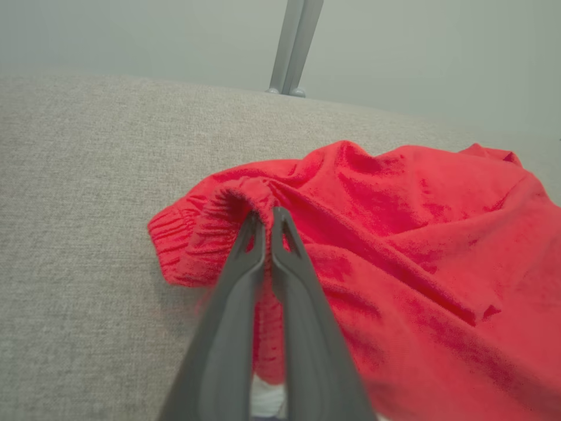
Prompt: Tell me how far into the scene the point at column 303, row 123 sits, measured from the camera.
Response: 11.1 inches.

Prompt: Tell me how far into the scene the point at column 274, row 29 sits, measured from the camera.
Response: 21.5 inches.

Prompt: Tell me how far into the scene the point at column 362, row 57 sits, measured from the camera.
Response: 24.8 inches.

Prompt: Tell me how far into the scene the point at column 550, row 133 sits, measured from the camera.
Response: 35.9 inches.

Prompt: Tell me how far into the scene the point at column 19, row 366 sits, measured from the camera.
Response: 3.9 inches.

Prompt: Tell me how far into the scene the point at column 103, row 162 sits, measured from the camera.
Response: 6.9 inches.

